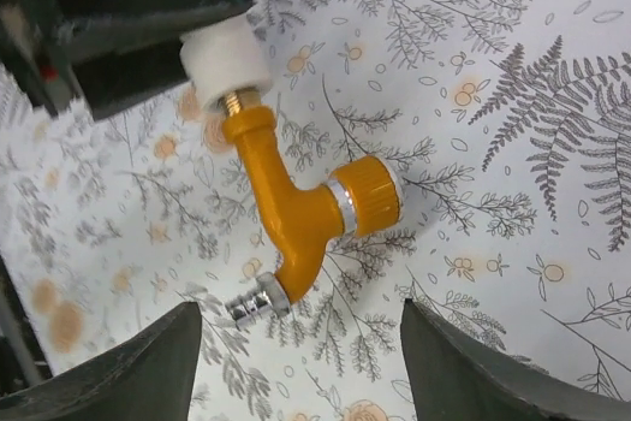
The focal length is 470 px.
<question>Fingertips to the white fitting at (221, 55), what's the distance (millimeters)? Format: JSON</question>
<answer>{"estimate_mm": 129}</answer>
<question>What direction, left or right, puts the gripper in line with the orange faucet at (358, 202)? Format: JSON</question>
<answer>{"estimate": "right"}</answer>
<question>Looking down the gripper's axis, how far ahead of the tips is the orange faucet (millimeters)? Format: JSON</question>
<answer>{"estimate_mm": 81}</answer>
